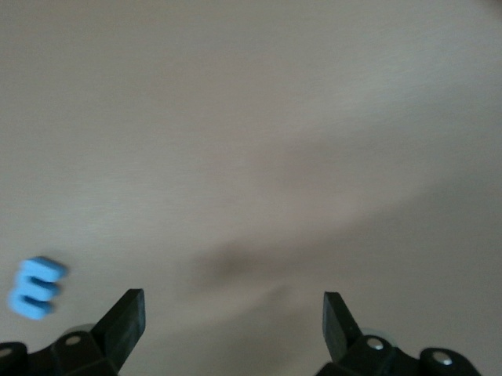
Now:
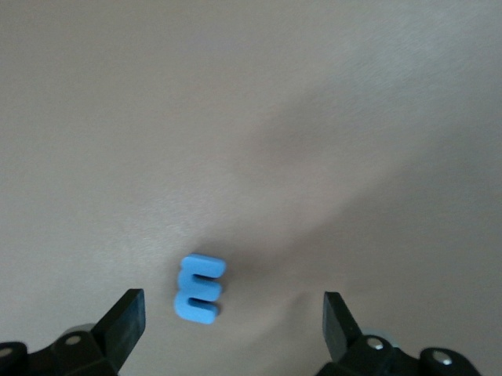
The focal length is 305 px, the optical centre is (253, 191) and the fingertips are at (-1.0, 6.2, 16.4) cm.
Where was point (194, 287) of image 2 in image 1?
[28, 286]
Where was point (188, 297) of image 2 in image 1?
[21, 294]
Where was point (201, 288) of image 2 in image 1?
[34, 288]
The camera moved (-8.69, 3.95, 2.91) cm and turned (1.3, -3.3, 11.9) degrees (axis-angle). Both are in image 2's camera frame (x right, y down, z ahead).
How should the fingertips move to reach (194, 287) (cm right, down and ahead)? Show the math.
Same point in image 1: (28, 286)
Lens distortion: small
Corrected for the turn = (28, 286) rotated by (-1.3, 3.3, -11.9) degrees = (76, 331)
Parallax in x = 76 − 194 = -118 px
Pixels from centre = 76 − 253 = -177 px
Depth = (focal length × move right − pixels from centre × move ahead) / parallax = (305 × (-8.69) − (-177) × 2.91) / (-118) = (-2650.45 − (-515.07)) / (-118) = -2135.38 / (-118) = 18.1 cm
Right of the camera = (x − centre x) × depth / focal length = (194 − 253) × 18.1 / 305 = -3.5 cm
Down from the camera = (y − centre y) × depth / focal length = (287 − 191) × 18.1 / 305 = 5.7 cm
Offset = (right, down, depth) − fingertips = (-3.5, 5.7, 18.1) − (-1.0, 6.2, 16.4) = (-2.5, -0.5, 1.7) cm
If I closed now, would that point be between the fingertips? no
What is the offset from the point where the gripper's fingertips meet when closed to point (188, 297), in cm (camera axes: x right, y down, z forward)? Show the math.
Same point in image 1: (21, 294)
Lens distortion: small
Corrected for the turn = (21, 294) rotated by (-1.3, 3.3, -11.9) degrees = (71, 340)
Parallax in x = 71 − 188 = -117 px
Pixels from centre = 71 − 253 = -182 px
Depth = (focal length × move right − pixels from centre × move ahead) / parallax = (305 × (-8.69) − (-182) × 2.91) / (-117) = (-2650.45 − (-529.62)) / (-117) = -2120.83 / (-117) = 18.1 cm
Right of the camera = (x − centre x) × depth / focal length = (188 − 253) × 18.1 / 305 = -3.9 cm
Down from the camera = (y − centre y) × depth / focal length = (297 − 191) × 18.1 / 305 = 6.3 cm
Offset = (right, down, depth) − fingertips = (-3.9, 6.3, 18.1) − (-1.0, 6.2, 16.4) = (-2.9, 0.1, 1.7) cm
If I closed now, would that point be between the fingertips? no
